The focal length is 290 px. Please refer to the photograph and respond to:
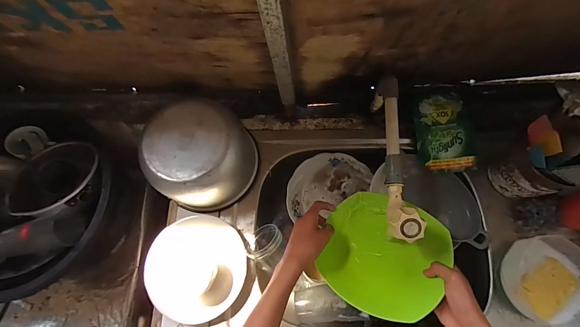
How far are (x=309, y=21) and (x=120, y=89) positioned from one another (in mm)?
529

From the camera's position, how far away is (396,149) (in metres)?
0.515

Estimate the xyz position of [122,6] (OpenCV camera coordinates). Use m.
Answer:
(-0.251, -0.235, 0.427)

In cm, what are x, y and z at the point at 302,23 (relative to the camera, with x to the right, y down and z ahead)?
(2.0, -21.8, 44.4)

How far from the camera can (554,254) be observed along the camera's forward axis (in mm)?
530

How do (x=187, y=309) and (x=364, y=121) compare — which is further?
(x=364, y=121)

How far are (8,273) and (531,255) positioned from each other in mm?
1024

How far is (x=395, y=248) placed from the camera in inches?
21.12

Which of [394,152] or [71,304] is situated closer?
[394,152]

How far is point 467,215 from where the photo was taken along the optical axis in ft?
1.970

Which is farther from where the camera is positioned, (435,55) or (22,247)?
(22,247)

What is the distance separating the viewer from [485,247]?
1.852 ft

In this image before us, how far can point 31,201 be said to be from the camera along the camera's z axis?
0.585 m

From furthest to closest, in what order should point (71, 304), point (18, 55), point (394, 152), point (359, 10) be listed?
1. point (71, 304)
2. point (18, 55)
3. point (394, 152)
4. point (359, 10)

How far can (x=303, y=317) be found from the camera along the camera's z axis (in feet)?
1.775

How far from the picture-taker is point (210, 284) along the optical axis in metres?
0.562

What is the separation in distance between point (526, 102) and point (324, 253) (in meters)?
0.557

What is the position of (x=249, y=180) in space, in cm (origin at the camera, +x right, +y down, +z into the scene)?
(-8.8, 3.7, 62.2)

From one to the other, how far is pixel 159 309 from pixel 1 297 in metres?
0.345

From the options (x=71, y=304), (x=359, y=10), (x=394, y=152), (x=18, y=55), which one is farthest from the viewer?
(x=71, y=304)

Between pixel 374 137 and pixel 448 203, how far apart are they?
213mm

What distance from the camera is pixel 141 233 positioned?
798mm

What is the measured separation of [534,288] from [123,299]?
0.906 m
